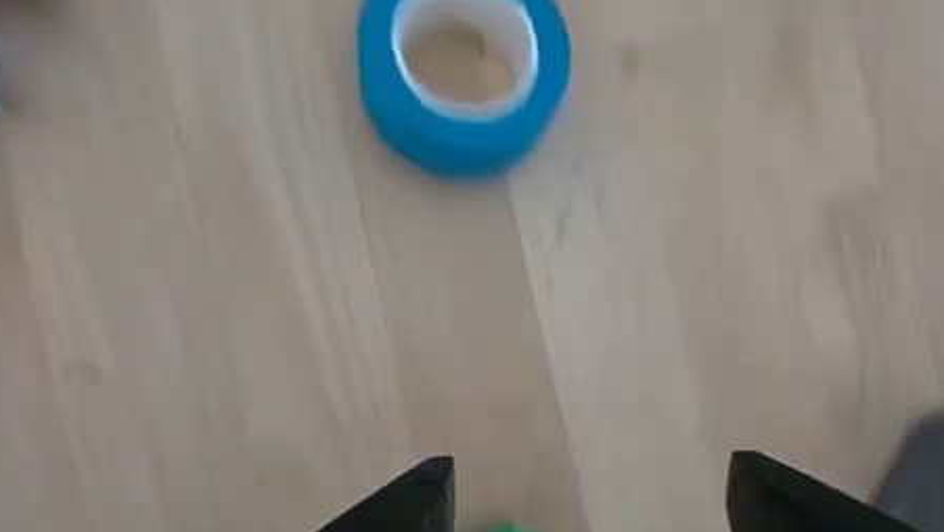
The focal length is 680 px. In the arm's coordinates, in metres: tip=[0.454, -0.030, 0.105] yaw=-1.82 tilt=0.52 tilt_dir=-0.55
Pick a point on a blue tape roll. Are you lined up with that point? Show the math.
Blue tape roll: at (463, 70)
Where the gripper would land: (501, 468)
Offset right in the image ≈ -0.015 m
Offset up in the image ≈ 0.126 m
Image right, in the arm's axes = (cos(yaw), sin(yaw)) = (cos(-1.82), sin(-1.82)) = (-0.247, -0.969)
Image up, in the arm's axes = (-sin(yaw), cos(yaw)) = (0.969, -0.247)
Move = offset right · image right + offset up · image up = -0.015 · (-0.247, -0.969) + 0.126 · (0.969, -0.247) = (0.126, -0.017) m
Target = tip + move = (0.454, -0.030) + (0.126, -0.017) = (0.580, -0.047) m
Distance to move = √(0.126² + (-0.017)²) = 0.127 m
Lined up (within 0.02 m)? 0.127 ≥ 0.02, so no
